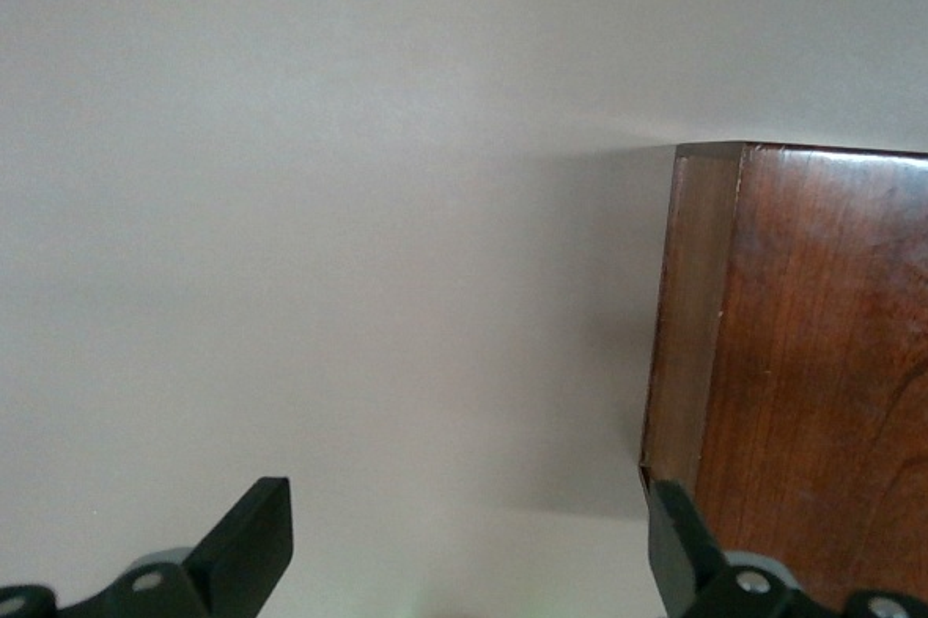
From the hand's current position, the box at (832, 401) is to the right.
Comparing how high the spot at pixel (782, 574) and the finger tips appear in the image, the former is lower.
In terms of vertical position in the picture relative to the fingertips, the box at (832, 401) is further up.
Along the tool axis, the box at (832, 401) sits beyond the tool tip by 25.1cm.
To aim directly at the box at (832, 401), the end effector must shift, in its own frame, down.
